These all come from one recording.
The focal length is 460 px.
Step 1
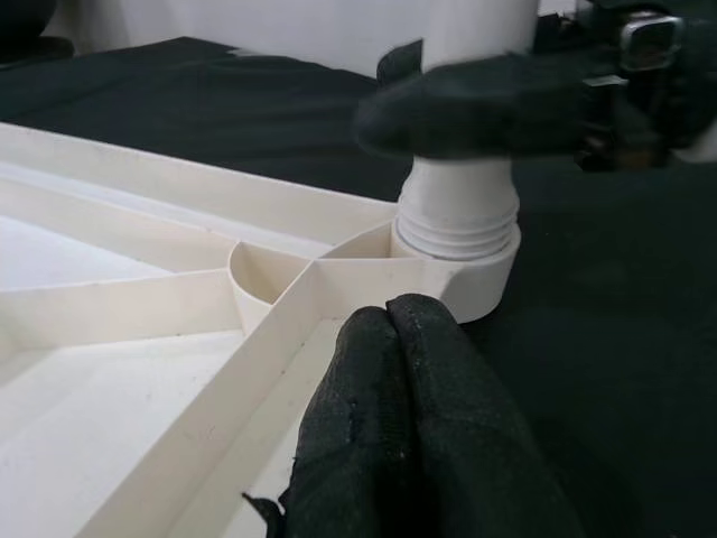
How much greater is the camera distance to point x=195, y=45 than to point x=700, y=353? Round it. Approx. 61cm.
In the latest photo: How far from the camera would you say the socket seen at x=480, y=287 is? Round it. Approx. 21cm.
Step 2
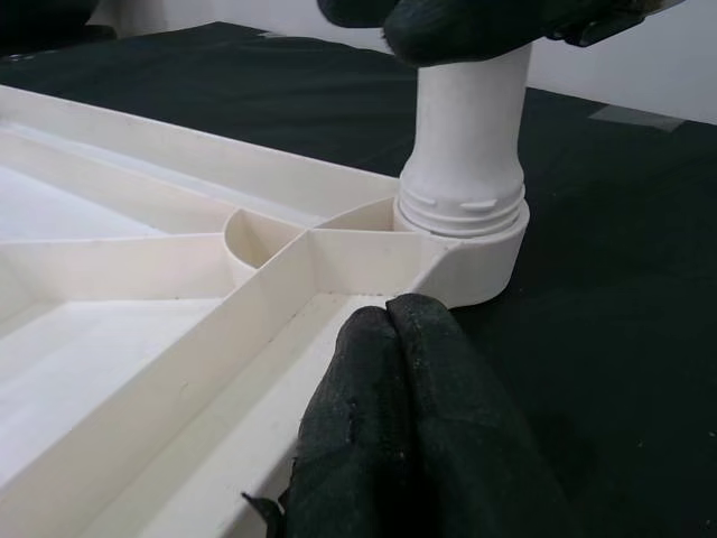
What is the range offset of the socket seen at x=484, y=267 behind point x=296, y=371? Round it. Approx. 3cm.
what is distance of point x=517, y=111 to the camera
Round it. Approx. 17cm.
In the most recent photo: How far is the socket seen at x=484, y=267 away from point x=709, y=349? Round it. Approx. 11cm.
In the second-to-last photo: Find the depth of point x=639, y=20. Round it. Approx. 12cm.
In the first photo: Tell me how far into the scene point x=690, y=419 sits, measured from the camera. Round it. Approx. 19cm.
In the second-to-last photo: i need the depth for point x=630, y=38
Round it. Approx. 12cm.
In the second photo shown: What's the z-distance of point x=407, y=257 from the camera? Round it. Approx. 19cm.
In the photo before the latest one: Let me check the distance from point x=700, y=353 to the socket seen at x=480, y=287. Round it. Approx. 11cm.
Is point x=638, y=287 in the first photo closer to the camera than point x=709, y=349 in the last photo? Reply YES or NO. NO.
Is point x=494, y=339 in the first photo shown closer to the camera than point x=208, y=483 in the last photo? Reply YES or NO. NO.
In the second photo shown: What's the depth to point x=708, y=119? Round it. Approx. 40cm.
